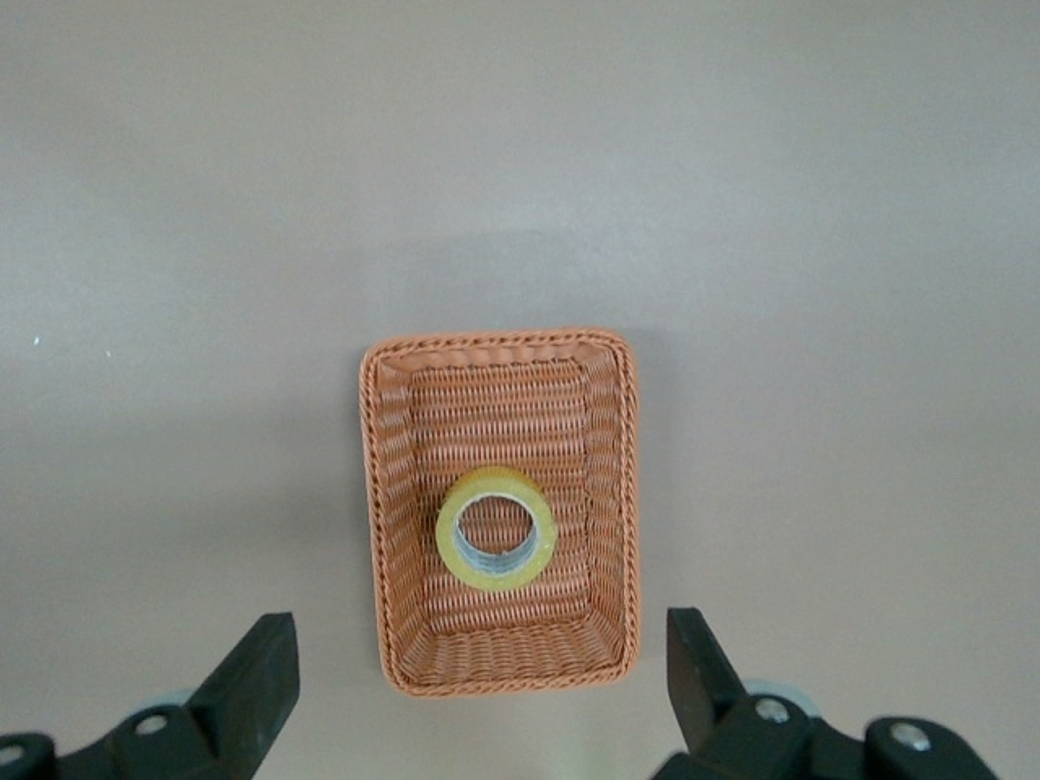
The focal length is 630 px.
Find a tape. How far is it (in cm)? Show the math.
Position in the image: (507, 569)
Edges: (496, 467), (496, 590)
Apparent size = 590 - 467 = 123 px
Real size ≈ 11.7 cm
Distance = focal length · real size / apparent size = 630 · 11.7 / 123 = 59.9 cm
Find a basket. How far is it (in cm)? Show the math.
Position in the image: (537, 402)
Edges: (495, 333), (512, 689)
Apparent size = √((512 - 495)² + (689 - 333)²) = 356 px
Real size ≈ 33.2 cm
Distance = focal length · real size / apparent size = 630 · 33.2 / 356 = 58.8 cm
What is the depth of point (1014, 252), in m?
0.621
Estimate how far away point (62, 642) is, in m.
0.618
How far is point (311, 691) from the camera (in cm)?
63.6
